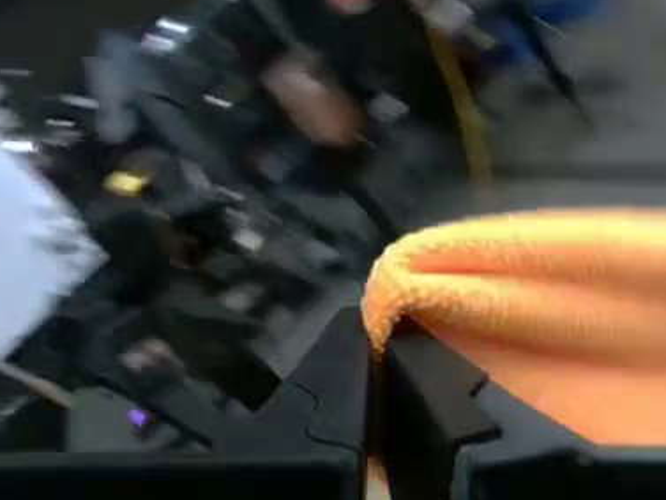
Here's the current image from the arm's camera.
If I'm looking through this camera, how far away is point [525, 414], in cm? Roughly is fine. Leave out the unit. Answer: 7
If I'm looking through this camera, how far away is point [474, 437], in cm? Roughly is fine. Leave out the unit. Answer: 6
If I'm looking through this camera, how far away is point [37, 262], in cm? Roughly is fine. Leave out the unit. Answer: 286
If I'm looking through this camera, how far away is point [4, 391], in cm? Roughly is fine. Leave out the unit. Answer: 282
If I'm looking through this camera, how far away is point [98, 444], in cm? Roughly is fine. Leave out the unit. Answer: 119
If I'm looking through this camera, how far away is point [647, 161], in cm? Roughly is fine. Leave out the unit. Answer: 241
